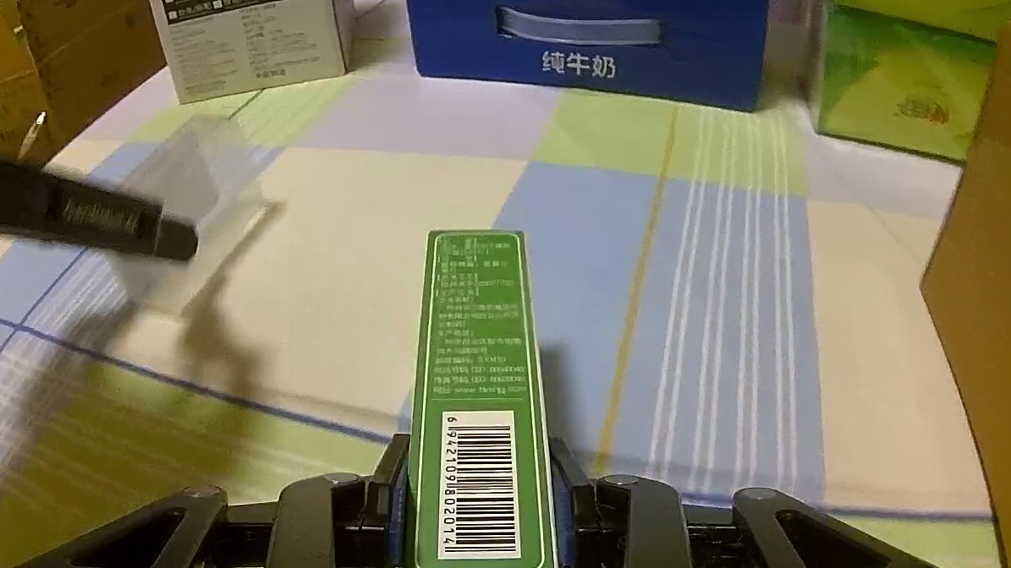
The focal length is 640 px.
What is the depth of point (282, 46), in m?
0.40
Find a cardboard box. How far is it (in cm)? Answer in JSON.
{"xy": [250, 0], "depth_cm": 37.5}
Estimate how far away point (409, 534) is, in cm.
10.1
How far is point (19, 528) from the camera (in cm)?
18.2
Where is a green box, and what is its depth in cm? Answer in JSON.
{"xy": [480, 557], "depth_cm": 9.7}
